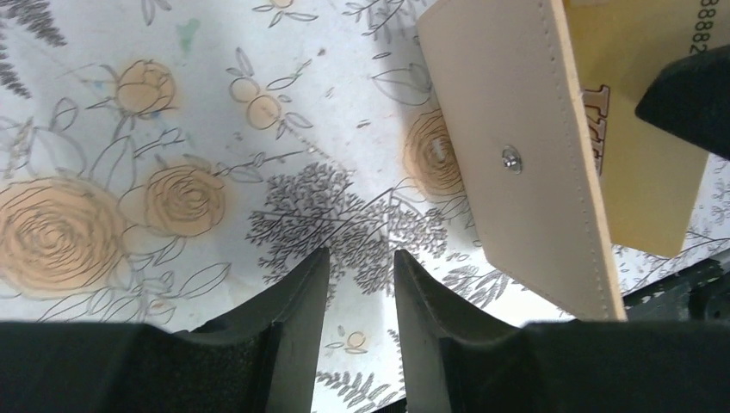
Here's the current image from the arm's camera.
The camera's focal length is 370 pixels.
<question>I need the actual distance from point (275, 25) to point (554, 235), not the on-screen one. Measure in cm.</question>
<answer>approx 11.8 centimeters</answer>
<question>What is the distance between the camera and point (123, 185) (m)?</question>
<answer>Point (123, 185) sits about 0.125 meters away.</answer>
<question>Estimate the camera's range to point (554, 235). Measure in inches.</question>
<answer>About 4.2 inches from the camera.</answer>
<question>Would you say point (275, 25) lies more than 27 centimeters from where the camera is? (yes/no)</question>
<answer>no</answer>
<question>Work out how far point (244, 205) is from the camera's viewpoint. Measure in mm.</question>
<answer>Its depth is about 139 millimeters.</answer>
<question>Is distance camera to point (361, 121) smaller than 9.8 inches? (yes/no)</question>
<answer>yes</answer>
